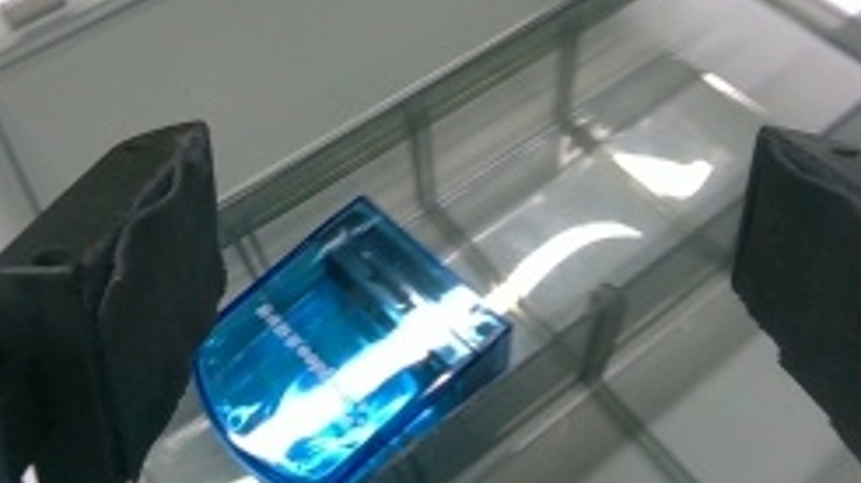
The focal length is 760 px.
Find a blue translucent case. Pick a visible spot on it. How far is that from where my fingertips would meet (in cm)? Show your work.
Where the fingertips would meet: pixel (495, 250), depth ≈ 11.2 cm
Blue translucent case: pixel (358, 372), depth ≈ 15.9 cm
Forward = object depth − fingertip depth = 15.9 − 11.2 = 4.7 cm
Right of the fingertips ≈ -2.4 cm
Down from the fingertips ≈ 2.9 cm
Distance = √(forward² + right² + down²) = √(4.7² + (-2.4)² + 2.9²) = 6.0 cm
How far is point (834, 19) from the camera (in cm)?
18.6
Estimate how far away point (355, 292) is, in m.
0.171
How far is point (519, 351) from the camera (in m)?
0.182
